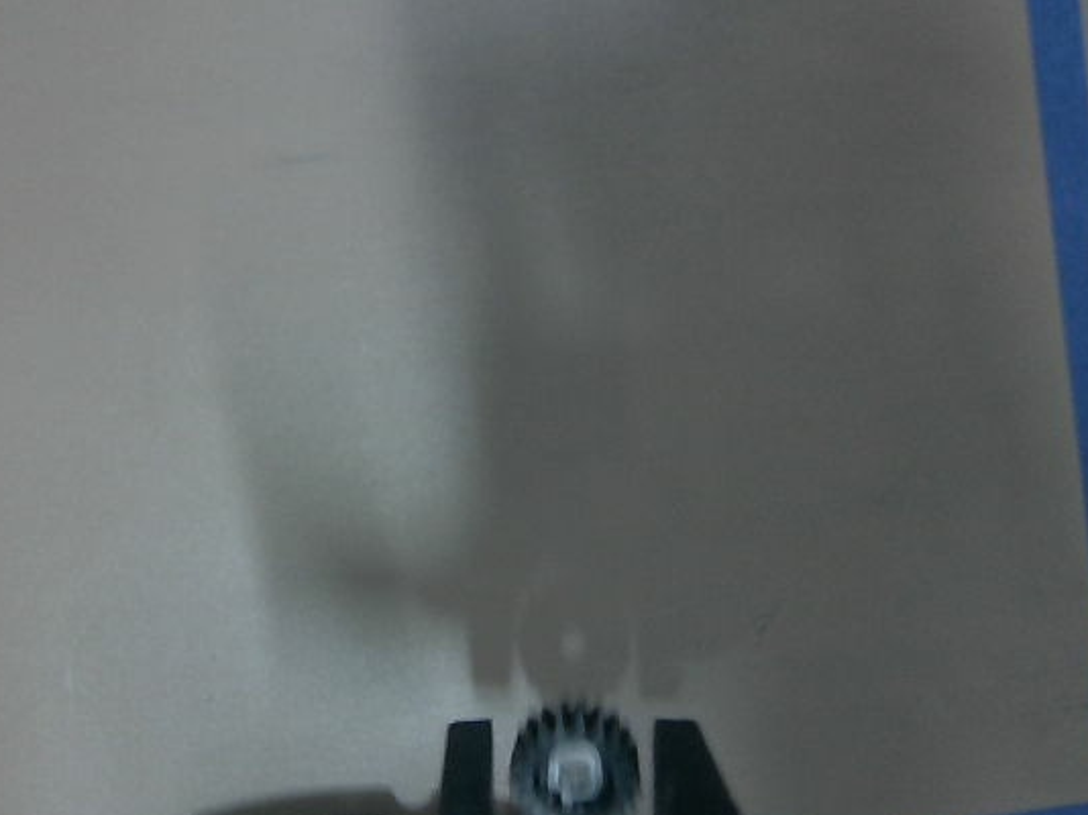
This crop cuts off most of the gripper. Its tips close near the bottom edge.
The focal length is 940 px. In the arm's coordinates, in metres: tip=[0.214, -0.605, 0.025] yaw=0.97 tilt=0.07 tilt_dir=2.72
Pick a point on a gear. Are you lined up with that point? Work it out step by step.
Gear: pixel (577, 754)
Spot straight below the gripper: (571, 780)
Offset right in the image ~ 0.001 m
Offset up in the image ~ 0.008 m
Image right, in the arm's axes = (cos(yaw), sin(yaw)) = (cos(0.97), sin(0.97)) = (0.565, 0.825)
Image up, in the arm's axes = (-sin(yaw), cos(yaw)) = (-0.825, 0.565)
Move = offset right * image right + offset up * image up = 0.001 * (0.565, 0.825) + 0.008 * (-0.825, 0.565) = (-0.006, 0.005) m
Goal = tip + move = (0.214, -0.605) + (-0.006, 0.005) = (0.208, -0.600) m
Distance to move = sqrt((-0.006)**2 + 0.005**2) = 0.008 m
Lined up (within 0.02 m)? 0.008 < 0.02, so yes
